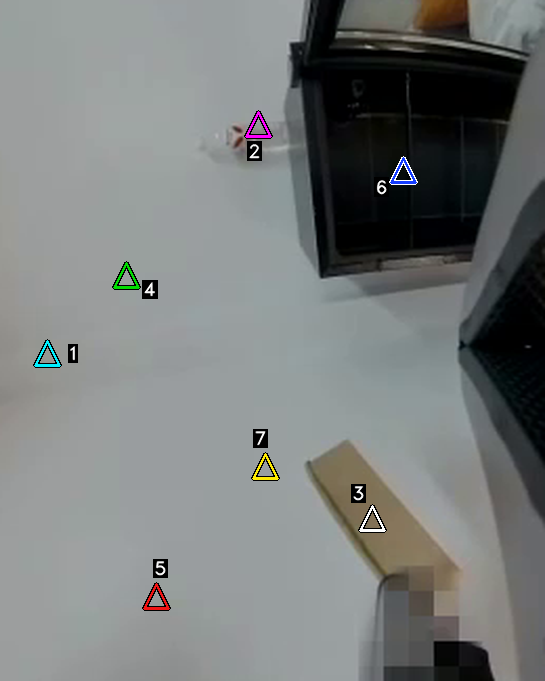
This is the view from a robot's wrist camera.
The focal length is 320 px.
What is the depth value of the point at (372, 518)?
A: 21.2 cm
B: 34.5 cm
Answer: A
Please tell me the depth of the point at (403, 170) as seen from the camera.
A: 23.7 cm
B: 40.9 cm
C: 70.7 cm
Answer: C
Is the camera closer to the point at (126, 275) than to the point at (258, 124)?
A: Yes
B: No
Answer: B
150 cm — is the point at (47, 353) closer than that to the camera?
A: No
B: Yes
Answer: B
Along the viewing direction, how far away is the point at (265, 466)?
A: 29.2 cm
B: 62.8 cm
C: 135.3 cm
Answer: B
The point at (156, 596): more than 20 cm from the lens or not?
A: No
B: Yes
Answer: B
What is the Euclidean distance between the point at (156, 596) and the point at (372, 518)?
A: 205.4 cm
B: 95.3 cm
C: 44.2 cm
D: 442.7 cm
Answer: C
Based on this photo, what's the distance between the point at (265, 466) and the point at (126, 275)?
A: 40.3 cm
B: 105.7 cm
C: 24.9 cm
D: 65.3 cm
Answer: D
